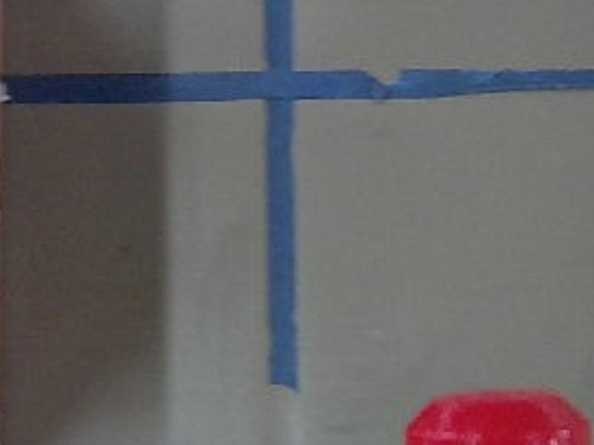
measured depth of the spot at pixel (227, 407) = 35 cm.
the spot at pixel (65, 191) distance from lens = 37 cm.
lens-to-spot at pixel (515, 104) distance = 34 cm.
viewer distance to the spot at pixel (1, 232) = 37 cm.
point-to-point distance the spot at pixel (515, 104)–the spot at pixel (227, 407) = 14 cm.
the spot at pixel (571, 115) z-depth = 34 cm.
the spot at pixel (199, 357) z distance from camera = 36 cm.
